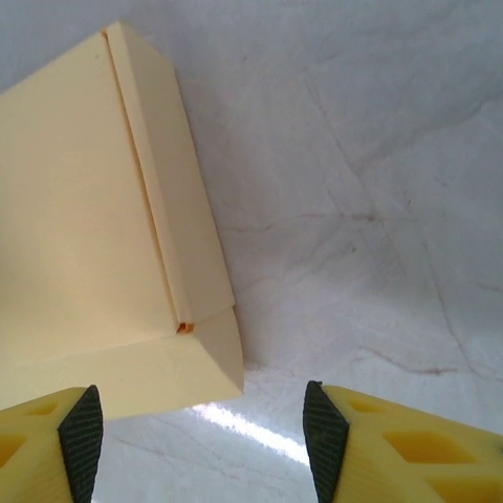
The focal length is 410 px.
- What is the full left/right, up/down, forward/back move of the jaws toward the paper box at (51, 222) in mm? No need to be exact. Digits only. Positive means right and down and forward.
= [-52, -18, 67]
